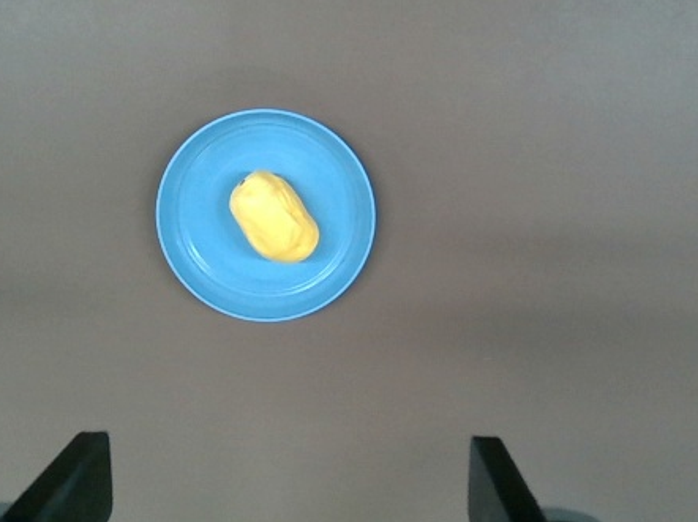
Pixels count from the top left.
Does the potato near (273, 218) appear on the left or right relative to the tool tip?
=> Left.
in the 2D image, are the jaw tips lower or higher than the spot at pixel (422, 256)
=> Lower.
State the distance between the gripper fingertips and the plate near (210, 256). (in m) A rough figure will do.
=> 0.43m.
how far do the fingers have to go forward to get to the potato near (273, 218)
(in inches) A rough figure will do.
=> 15in.
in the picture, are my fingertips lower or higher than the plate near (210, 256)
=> Lower.
